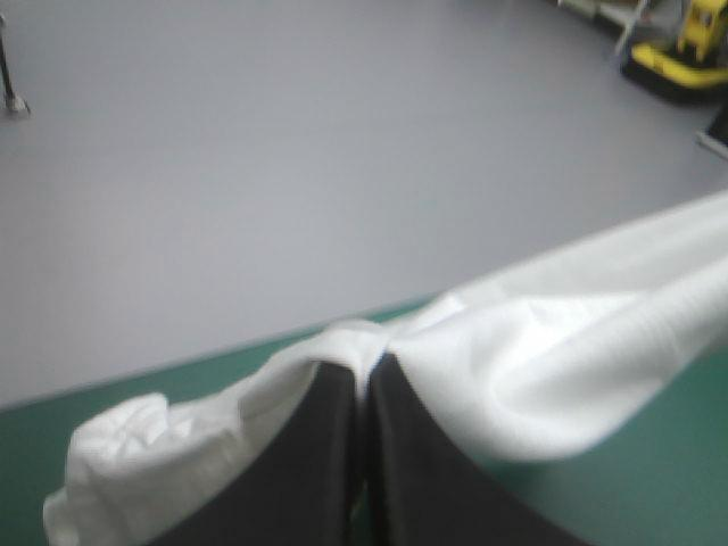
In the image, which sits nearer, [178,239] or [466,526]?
[466,526]

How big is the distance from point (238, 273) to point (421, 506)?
639 millimetres

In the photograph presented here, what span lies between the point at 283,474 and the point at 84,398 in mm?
506

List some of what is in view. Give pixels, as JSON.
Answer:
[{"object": "cloth", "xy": [535, 353]}]

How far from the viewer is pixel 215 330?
609mm

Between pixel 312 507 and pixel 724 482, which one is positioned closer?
pixel 312 507

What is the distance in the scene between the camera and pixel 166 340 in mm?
585

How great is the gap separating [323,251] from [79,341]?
1.018 ft

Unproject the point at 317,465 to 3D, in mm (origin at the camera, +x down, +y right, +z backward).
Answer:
(30, -6, -76)

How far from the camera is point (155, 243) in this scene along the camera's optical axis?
2.297ft

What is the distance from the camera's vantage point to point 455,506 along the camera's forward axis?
0.215 ft

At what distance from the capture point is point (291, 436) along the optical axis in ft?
0.275

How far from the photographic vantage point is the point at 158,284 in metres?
0.646

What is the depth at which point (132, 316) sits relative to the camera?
60.1 cm

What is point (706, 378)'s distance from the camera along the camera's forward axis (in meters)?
0.673

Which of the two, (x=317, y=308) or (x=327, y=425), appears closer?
(x=327, y=425)

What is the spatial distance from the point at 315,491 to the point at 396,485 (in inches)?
0.40

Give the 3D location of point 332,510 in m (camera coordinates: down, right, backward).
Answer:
(0.031, -0.003, -0.066)
